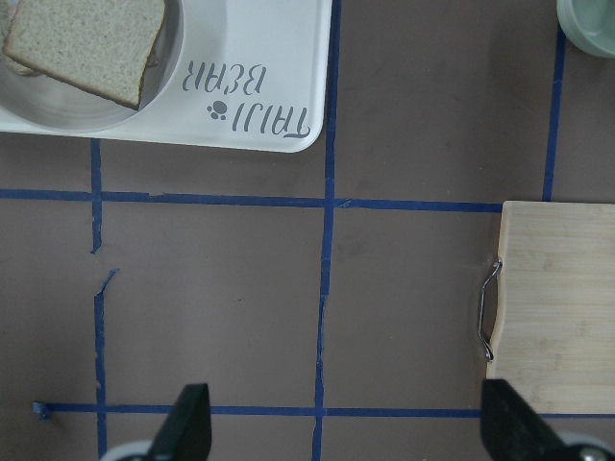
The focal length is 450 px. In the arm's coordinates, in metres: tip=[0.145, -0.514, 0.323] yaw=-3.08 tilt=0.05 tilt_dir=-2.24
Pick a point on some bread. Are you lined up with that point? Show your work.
Bread: pixel (92, 45)
Going straight down, the gripper lands at: (310, 262)
Offset right in the picture: about -0.193 m
Offset up in the picture: about 0.212 m
Picture right, in the arm's axes = (cos(yaw), sin(yaw)) = (cos(-3.08), sin(-3.08)) = (-0.998, -0.062)
Picture up, in the arm's axes = (-sin(yaw), cos(yaw)) = (0.062, -0.998)
Move = offset right * picture right + offset up * picture up = -0.193 * (-0.998, -0.062) + 0.212 * (0.062, -0.998) = (0.206, -0.200) m
New position = tip + move = (0.145, -0.514) + (0.206, -0.200) = (0.351, -0.714) m
Length of the move = sqrt(0.206^2 + (-0.200)^2) = 0.287 m
Lined up (within 0.02 m)? 0.287 >= 0.02, so no
